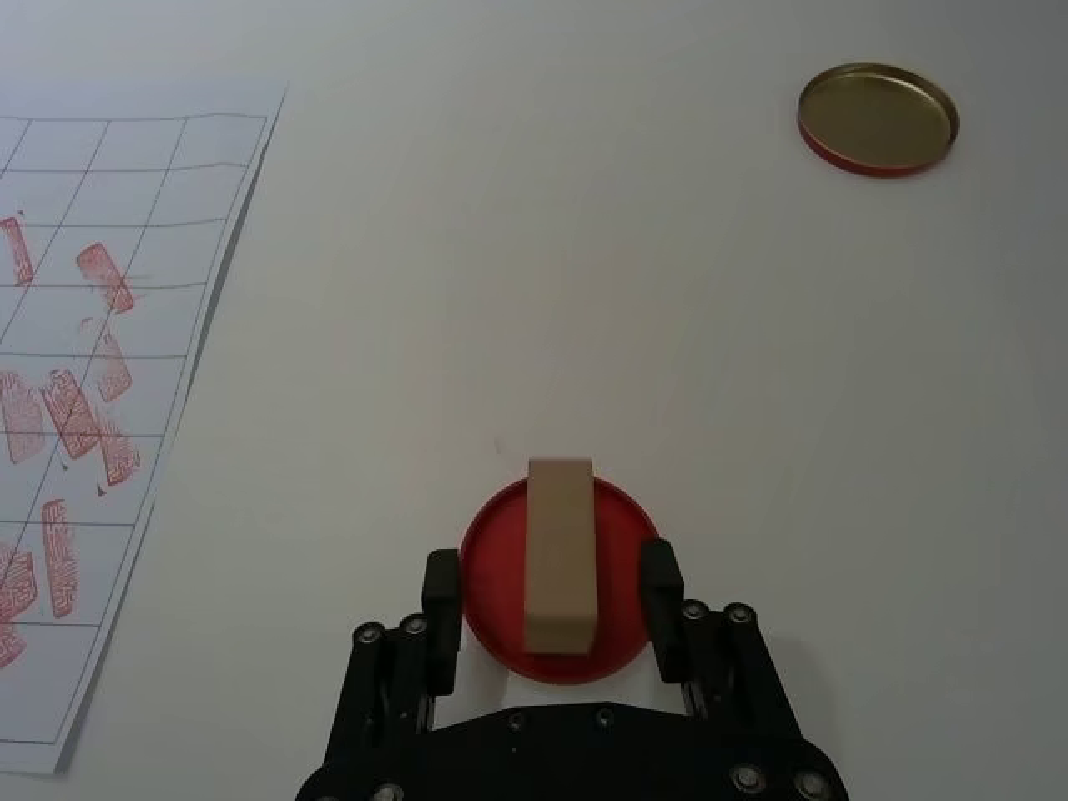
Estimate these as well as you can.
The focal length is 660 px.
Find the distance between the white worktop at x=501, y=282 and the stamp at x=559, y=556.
120 millimeters

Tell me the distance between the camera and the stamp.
164 millimeters

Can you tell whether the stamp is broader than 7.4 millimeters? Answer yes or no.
yes

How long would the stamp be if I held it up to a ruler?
51 millimeters

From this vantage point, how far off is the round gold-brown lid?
266 millimeters

